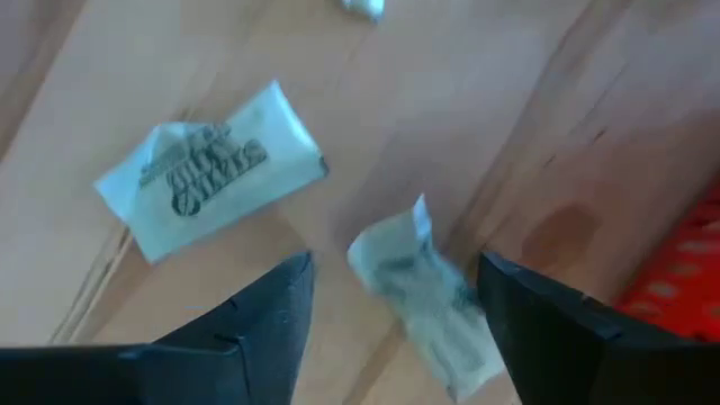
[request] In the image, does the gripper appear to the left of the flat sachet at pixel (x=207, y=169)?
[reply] no
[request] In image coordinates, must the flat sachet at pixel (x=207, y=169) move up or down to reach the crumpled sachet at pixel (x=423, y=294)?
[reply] down
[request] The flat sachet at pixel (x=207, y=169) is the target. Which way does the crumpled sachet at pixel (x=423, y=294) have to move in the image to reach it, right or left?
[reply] left
